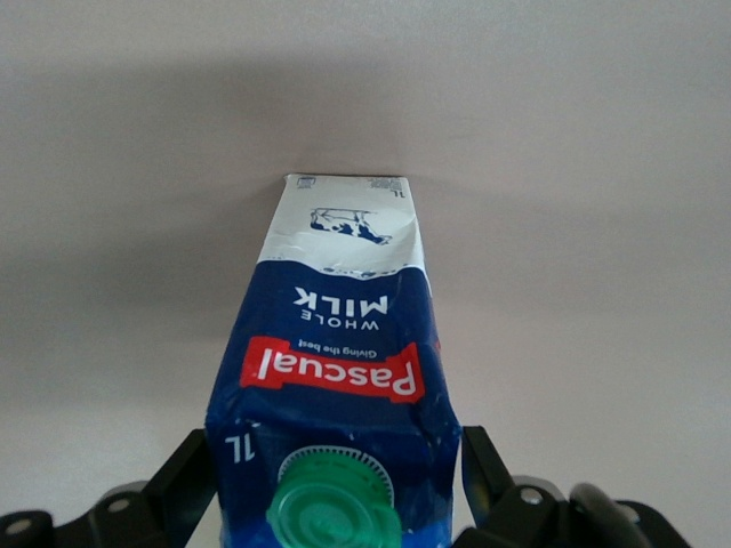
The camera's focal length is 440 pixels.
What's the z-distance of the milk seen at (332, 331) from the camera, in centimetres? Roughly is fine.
15 cm

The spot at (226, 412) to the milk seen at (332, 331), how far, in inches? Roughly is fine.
2 in

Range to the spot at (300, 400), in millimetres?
123 mm

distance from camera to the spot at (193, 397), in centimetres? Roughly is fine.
36 cm

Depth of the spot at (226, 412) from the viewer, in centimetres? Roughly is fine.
12 cm

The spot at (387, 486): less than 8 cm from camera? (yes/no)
no

